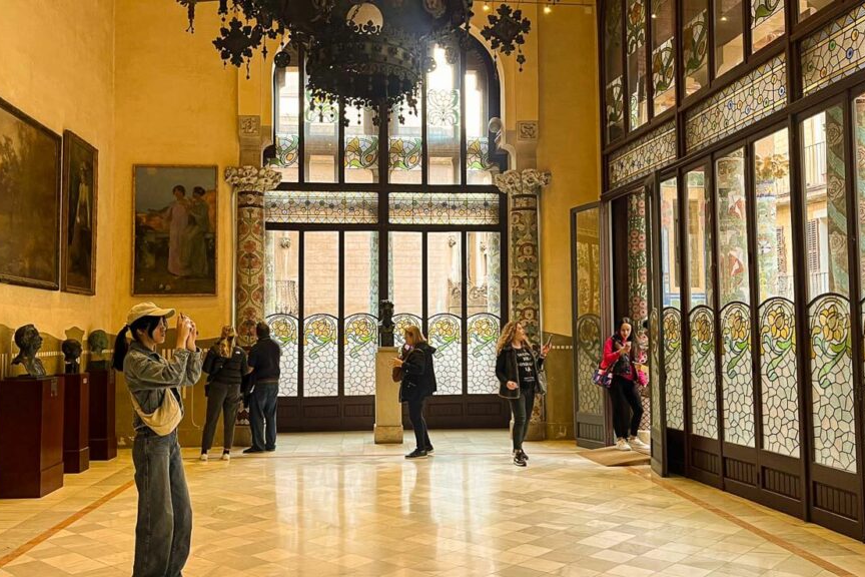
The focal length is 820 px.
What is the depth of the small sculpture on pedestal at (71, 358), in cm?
862.5
